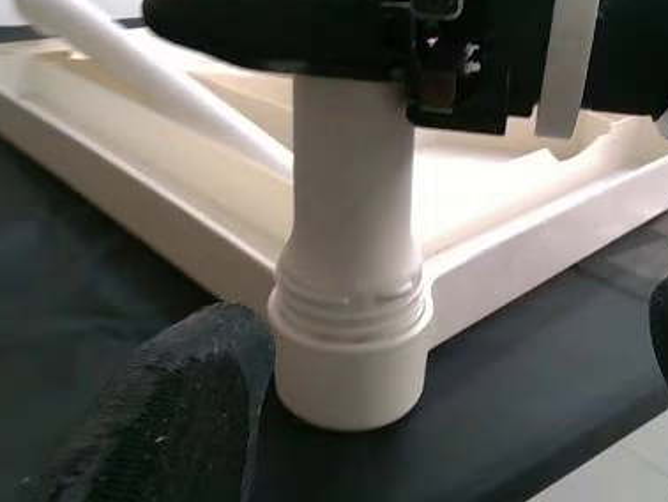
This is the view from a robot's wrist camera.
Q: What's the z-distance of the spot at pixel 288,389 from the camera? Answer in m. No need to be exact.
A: 0.26 m.
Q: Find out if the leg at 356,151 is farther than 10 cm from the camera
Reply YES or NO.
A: YES.
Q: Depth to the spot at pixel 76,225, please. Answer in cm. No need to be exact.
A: 39 cm.
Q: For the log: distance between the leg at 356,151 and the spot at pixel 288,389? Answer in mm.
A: 96 mm.
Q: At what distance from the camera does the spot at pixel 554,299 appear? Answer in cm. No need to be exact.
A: 33 cm.
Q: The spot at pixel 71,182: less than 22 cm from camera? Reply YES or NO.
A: NO.
